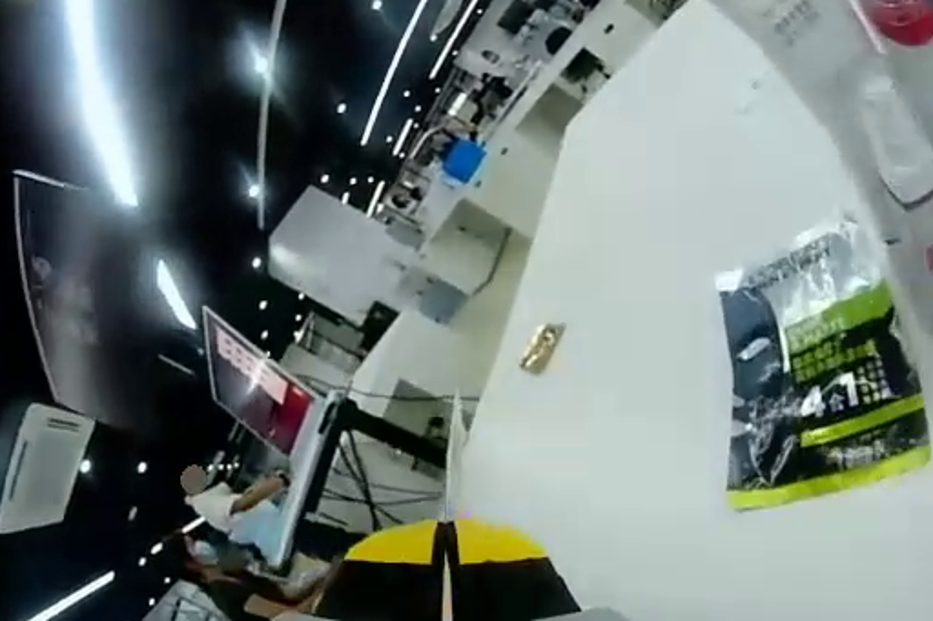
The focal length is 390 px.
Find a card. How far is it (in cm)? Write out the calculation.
Pixel: (543, 346)
Edges: (528, 372), (552, 323)
Size in pixels = sqrt((552 - 528)**2 + (372 - 323)**2) = 55 px
True size ~ 6.6 cm
Depth = focal length * true size / size in pixels = 390 * 6.6 / 55 = 46.8 cm
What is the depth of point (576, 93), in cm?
261.8
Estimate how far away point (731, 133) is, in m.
0.25
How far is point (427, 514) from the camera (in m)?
1.77
